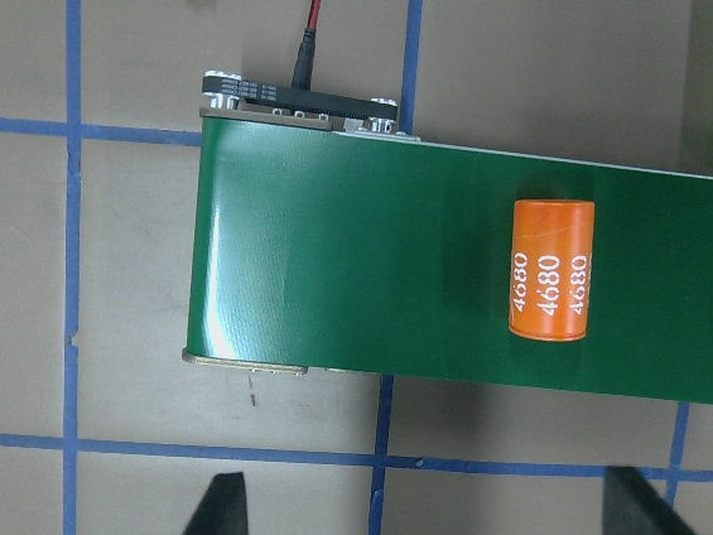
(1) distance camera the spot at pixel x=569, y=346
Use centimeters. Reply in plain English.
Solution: From the lens, the spot at pixel x=569, y=346 is about 37.5cm away.
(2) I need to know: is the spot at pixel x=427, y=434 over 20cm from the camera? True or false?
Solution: true
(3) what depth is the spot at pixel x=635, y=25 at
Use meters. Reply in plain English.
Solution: The estimated depth of the spot at pixel x=635, y=25 from the camera is 0.421m.
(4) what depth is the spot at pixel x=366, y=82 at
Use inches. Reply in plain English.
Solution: The z-distance from the camera to the spot at pixel x=366, y=82 is 16.7in.
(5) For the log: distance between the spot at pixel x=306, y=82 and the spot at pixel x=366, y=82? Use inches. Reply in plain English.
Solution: The Euclidean distance from the spot at pixel x=306, y=82 to the spot at pixel x=366, y=82 measures 1.7in.
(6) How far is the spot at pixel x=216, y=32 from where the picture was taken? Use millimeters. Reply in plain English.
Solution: The spot at pixel x=216, y=32 has a depth from the camera of 419mm.
